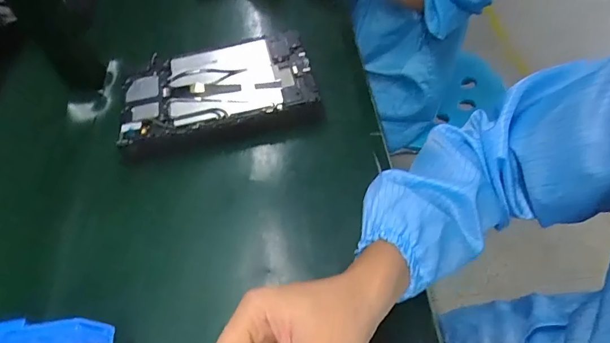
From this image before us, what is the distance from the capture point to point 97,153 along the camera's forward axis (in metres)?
0.51

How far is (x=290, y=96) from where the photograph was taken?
526 mm

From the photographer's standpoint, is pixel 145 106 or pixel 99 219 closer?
pixel 99 219

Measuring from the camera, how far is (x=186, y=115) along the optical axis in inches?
20.80

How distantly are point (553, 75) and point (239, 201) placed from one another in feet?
1.08

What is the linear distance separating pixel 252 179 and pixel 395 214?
0.20 m

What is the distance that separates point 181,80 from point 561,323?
51.0cm

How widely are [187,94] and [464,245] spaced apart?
0.36 m

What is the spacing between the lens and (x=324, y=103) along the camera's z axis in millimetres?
529

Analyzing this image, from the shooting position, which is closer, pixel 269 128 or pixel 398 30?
pixel 269 128

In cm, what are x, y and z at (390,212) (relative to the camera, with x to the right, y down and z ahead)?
(6.7, 3.3, 34.9)

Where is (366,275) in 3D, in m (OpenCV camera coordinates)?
(0.043, 0.074, 0.314)

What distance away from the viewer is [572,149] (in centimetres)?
32.8

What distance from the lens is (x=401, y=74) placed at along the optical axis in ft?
2.64

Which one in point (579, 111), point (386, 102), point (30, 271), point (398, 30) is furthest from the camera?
point (386, 102)

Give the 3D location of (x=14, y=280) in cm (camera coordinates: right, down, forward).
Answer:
(-28.8, 10.8, 44.0)

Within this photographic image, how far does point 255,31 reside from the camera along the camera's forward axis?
0.64 meters

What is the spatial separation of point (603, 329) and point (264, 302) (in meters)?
0.24

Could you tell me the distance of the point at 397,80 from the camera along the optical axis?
81.2 centimetres

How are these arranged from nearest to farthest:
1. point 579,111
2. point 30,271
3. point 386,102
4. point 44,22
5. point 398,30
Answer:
point 579,111 → point 30,271 → point 44,22 → point 398,30 → point 386,102

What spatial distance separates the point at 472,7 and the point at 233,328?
0.57 metres

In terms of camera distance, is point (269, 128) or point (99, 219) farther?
point (269, 128)

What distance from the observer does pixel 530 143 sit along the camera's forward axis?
36.3 centimetres
